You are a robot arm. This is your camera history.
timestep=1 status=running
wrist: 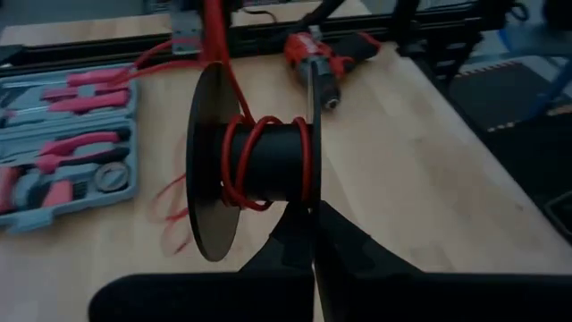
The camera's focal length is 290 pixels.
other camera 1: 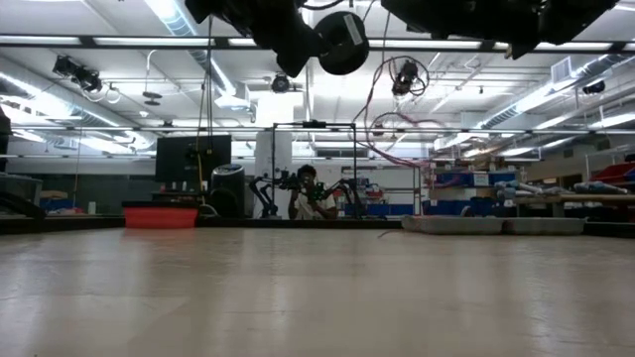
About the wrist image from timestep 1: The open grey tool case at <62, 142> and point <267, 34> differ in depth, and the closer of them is the open grey tool case at <62, 142>.
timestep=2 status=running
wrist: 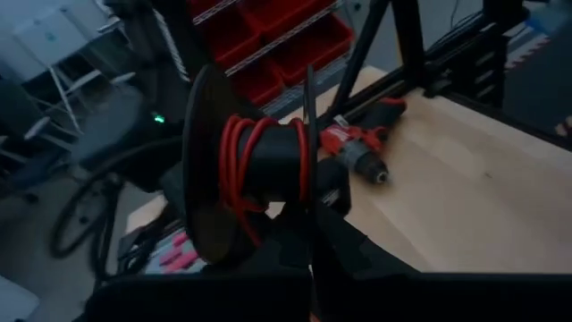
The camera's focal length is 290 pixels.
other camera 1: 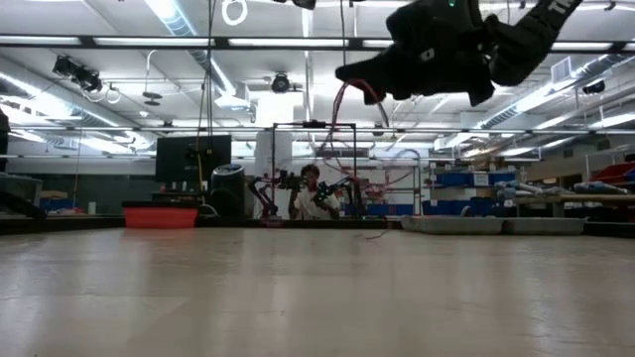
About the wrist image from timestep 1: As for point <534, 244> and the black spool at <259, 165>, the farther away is point <534, 244>.
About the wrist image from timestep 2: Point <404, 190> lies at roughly 45.3 centimetres from the camera.
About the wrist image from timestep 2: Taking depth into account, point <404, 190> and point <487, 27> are 45.6 centimetres apart.
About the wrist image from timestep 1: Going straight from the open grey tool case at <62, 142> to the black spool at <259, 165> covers 38.9 centimetres.
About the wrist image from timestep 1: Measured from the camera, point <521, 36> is 64.5 centimetres away.
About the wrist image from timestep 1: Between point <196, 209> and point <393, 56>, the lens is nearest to point <196, 209>.
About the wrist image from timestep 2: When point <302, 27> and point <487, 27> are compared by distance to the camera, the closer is point <487, 27>.
